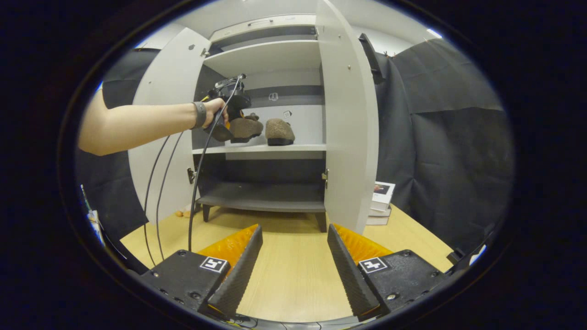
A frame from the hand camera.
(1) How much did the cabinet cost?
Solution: The photo can't show what the cabinet cost.
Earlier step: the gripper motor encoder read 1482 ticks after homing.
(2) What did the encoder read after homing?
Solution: 1482 ticks
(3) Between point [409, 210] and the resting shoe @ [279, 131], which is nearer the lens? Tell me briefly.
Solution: The resting shoe @ [279, 131] is closest.
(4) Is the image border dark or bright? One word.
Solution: Dark
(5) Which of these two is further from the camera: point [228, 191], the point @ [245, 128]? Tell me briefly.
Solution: Point [228, 191], it's more distant.
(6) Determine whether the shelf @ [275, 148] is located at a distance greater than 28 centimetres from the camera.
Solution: yes
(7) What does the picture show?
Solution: A person's arm reaches into an open white cabinet holding brown shoe-like items, with a gripper's two jaws in the foreground.
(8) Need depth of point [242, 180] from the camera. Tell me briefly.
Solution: The camera is 69.2 centimetres from point [242, 180].
